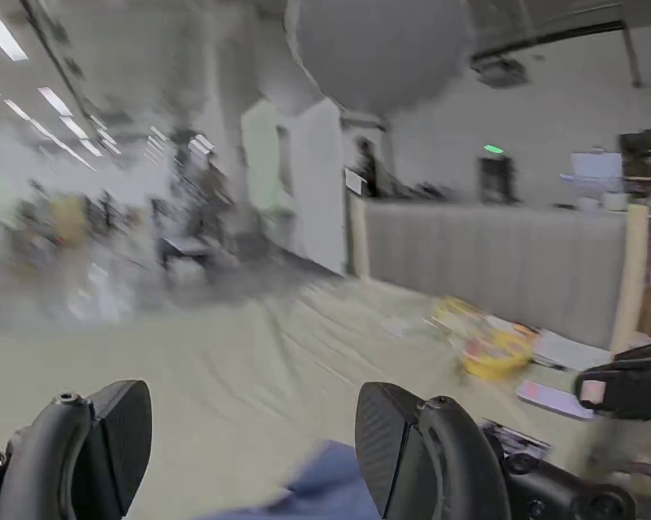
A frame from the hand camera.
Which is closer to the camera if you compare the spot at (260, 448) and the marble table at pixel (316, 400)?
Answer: I can't see the marble table here.
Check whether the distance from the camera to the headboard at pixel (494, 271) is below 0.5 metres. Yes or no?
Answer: no
